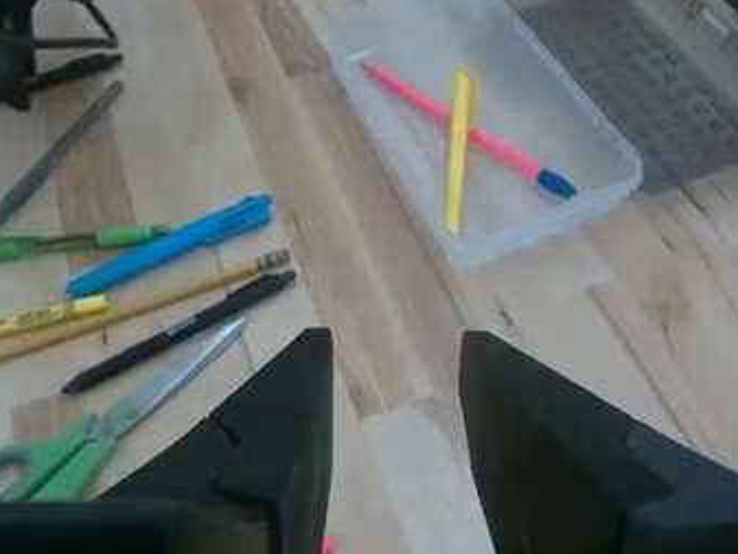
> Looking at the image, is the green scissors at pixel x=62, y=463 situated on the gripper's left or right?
left
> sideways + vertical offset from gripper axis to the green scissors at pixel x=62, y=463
left by 14.8 cm / down by 18.4 cm
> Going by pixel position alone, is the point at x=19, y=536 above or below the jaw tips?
below
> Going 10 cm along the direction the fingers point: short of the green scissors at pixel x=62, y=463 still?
yes
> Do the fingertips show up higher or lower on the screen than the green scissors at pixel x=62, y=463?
higher
